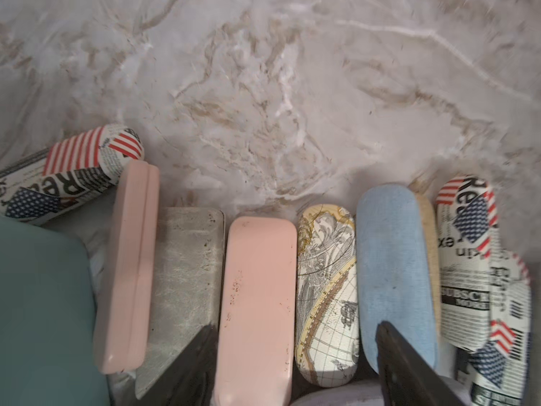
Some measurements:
Looking at this image, is the gripper to the left of the pink case at x=120, y=334? Return JSON.

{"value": false}

How should the light blue case at x=394, y=286 be displaced, using the camera's left/right, up/down and forward/back directions, so that it sits where the pink case at x=120, y=334 is? Report lengths in inches. Roughly is fine. Positive means left and down and forward. Return JSON.

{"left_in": 8, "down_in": 1, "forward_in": -1}

